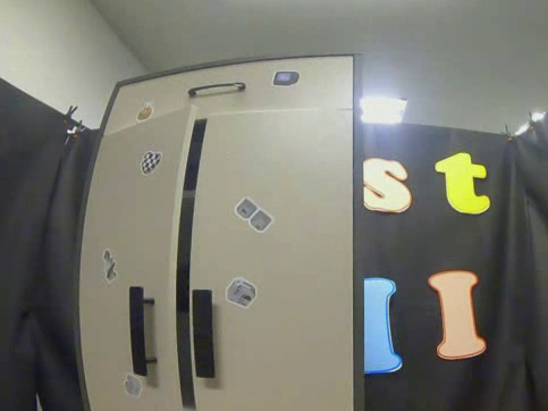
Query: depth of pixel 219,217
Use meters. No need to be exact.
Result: Roughly 0.52 meters.
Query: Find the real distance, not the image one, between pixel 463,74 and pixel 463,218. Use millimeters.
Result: Roughly 1805 millimeters.
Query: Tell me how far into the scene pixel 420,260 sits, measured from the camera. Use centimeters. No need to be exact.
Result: Roughly 100 centimeters.
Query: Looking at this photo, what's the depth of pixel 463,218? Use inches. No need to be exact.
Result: Roughly 42 inches.
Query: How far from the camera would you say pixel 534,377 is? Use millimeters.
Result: Roughly 745 millimeters.
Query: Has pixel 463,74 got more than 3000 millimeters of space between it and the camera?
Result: No.
